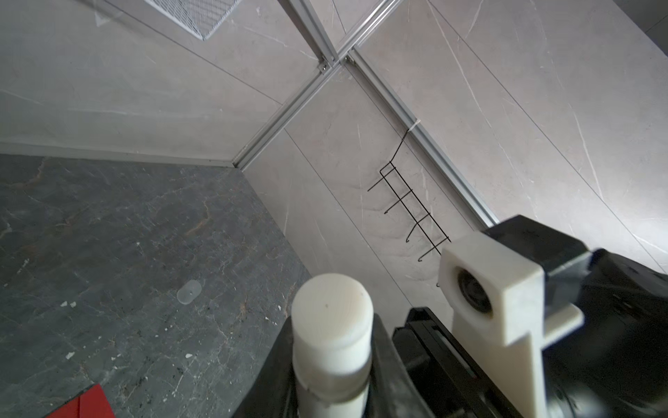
Q1. Which sits in front relative to the camera, the spot at pixel column 588, row 208 or the white cap at pixel column 331, row 318?
A1. the white cap at pixel column 331, row 318

Q2. From the camera, how far is the spot at pixel column 464, row 120? No need to be exact. Write numbers in words.
A2. sixty centimetres

Q3. please estimate depth for the spot at pixel column 319, row 245
No need to be exact. Write numbers in words.
A3. seventy-four centimetres

Q4. Give an estimate of the distance between the spot at pixel column 176, row 330 and the white cap at pixel column 331, row 318. No need to be exact. Write numbers in words.
A4. thirty-eight centimetres

